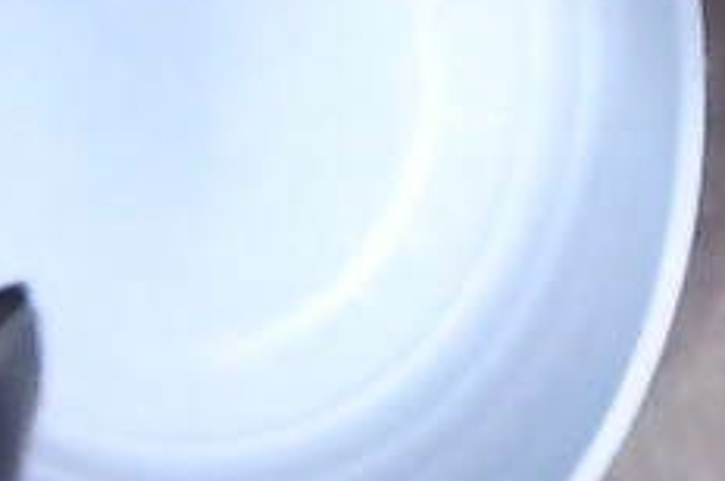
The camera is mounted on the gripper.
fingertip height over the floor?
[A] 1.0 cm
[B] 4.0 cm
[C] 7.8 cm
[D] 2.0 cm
C
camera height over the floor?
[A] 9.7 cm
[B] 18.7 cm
B
